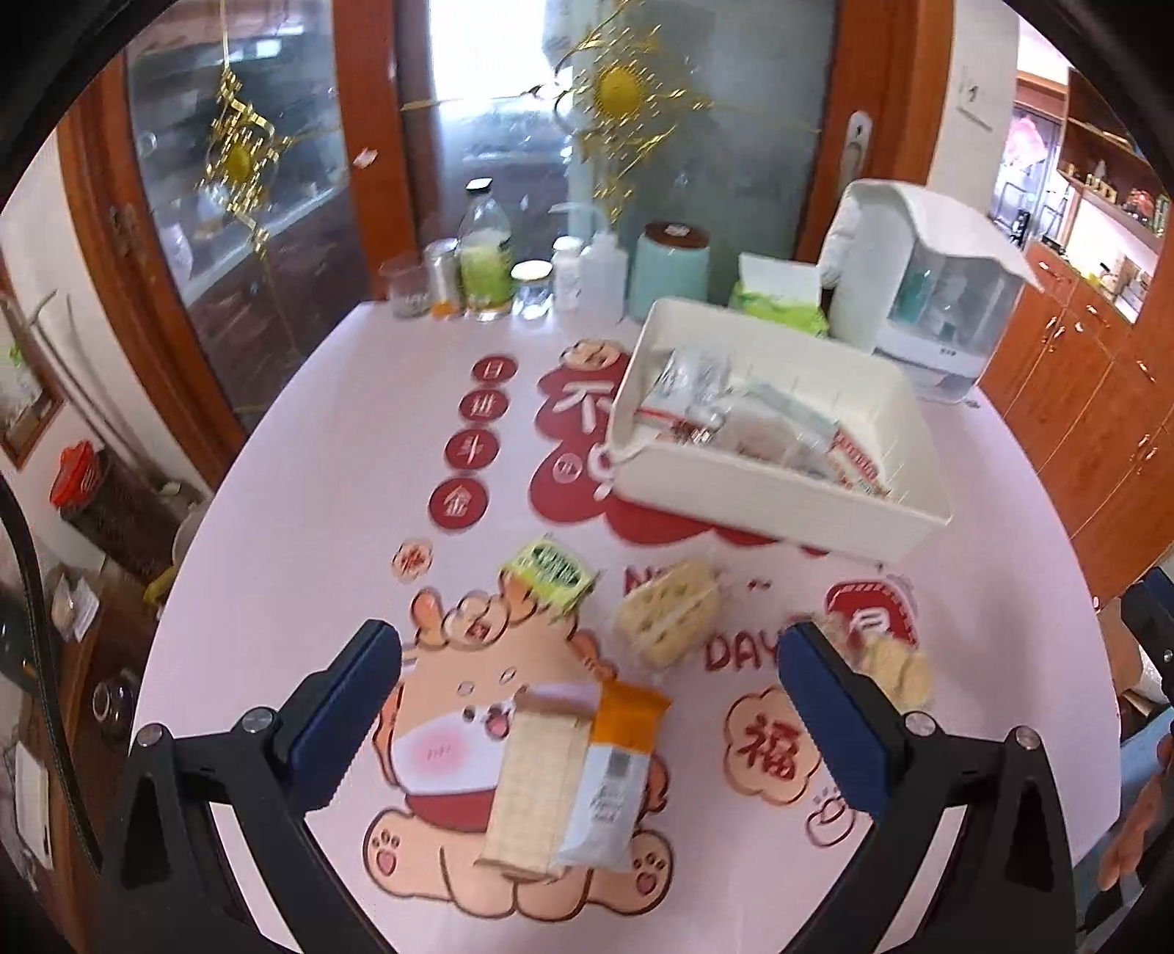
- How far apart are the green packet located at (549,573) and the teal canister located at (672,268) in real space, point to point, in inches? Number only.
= 16.3
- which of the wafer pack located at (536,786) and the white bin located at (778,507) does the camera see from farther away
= white bin
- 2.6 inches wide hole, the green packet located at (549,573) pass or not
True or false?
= true
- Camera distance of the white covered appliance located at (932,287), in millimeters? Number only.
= 411
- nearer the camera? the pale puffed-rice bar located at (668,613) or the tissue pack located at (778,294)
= pale puffed-rice bar
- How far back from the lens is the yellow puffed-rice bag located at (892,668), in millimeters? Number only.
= 265
